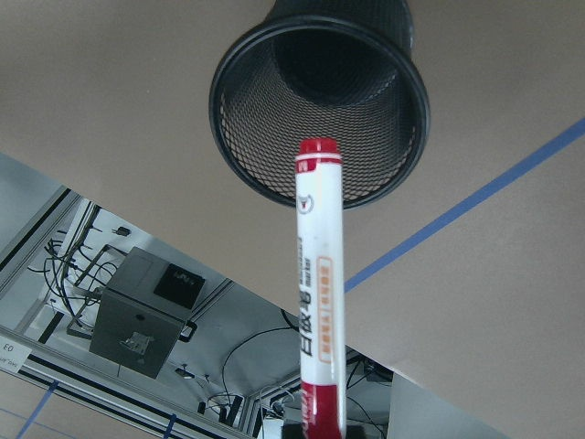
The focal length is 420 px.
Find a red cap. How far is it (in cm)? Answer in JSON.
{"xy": [320, 144], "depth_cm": 11.9}
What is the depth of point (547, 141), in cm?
26.6
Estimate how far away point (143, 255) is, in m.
1.563
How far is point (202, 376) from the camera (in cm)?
227.8
